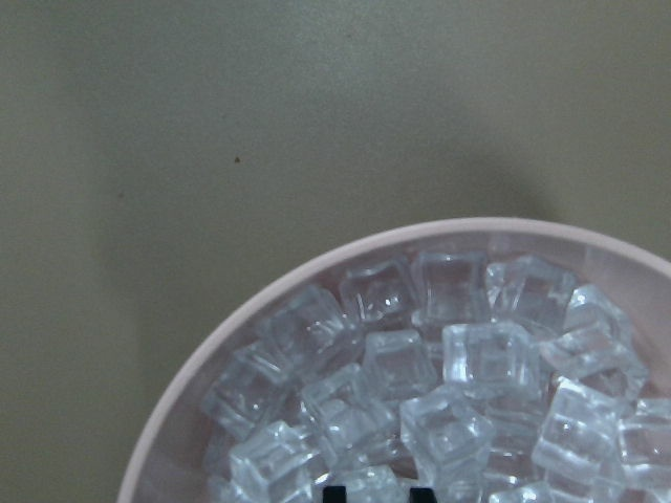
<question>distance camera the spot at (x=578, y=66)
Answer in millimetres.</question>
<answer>217 mm.</answer>
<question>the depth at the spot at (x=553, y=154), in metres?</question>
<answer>0.219 m.</answer>
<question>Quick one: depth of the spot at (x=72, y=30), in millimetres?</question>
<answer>214 mm.</answer>
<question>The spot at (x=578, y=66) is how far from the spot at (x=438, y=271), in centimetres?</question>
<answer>12.4 cm.</answer>
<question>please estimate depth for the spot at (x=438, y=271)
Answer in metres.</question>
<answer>0.173 m.</answer>
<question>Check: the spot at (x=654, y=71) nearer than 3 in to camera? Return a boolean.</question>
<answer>False</answer>
